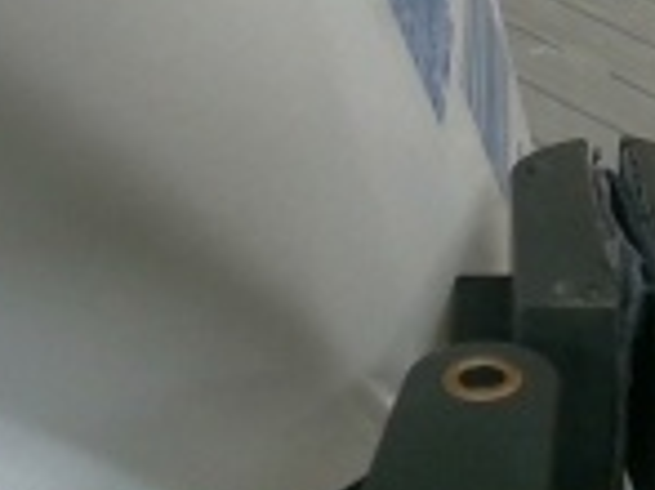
In this image, which is closer: the spot at pixel (585,15) or the spot at pixel (594,322)?
=> spot at pixel (594,322)
In this image, which is closer: the spot at pixel (577,376) or the spot at pixel (577,24)?
=> spot at pixel (577,376)
Tell me the distance between the spot at pixel (577,376) and the spot at pixel (577,24). Use mm. Number only.
=> 123
I want to know how far the spot at pixel (585,15) is from the spot at pixel (519,11). Use mm. Number only.
=> 14
How far into the scene is the spot at pixel (519,11), counting from the camera? Use mm. Number only.
=> 190
